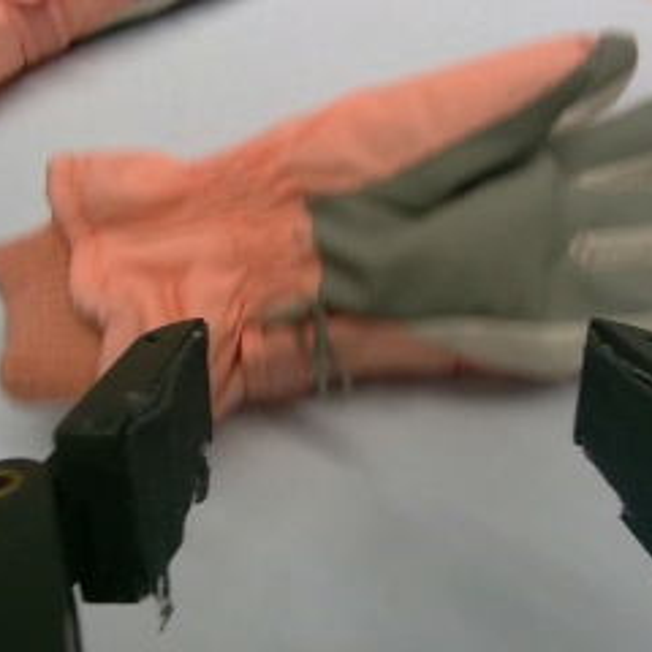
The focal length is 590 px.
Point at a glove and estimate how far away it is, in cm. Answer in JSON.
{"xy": [411, 237], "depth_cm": 15.4}
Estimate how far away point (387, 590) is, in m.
0.153
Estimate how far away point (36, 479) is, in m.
0.066
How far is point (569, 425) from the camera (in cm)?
17.6
